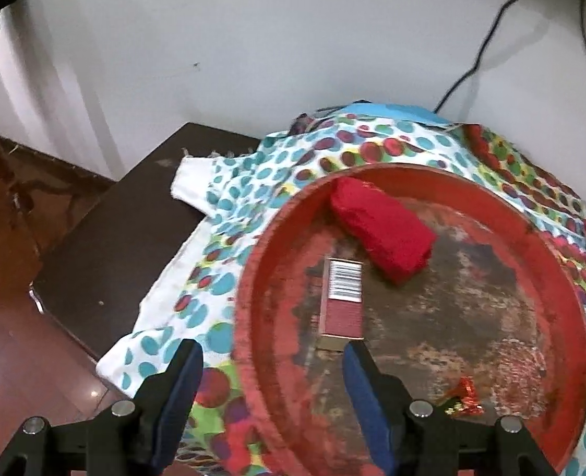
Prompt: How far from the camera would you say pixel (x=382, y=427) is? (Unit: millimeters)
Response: 70 millimeters.

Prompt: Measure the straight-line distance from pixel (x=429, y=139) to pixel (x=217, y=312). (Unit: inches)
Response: 12.6 inches.

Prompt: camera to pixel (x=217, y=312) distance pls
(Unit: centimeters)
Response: 23.6 centimeters.

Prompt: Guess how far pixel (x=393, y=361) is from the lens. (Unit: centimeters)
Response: 22.0 centimeters.

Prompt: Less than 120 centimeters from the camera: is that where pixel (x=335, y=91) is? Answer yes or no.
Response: Yes.

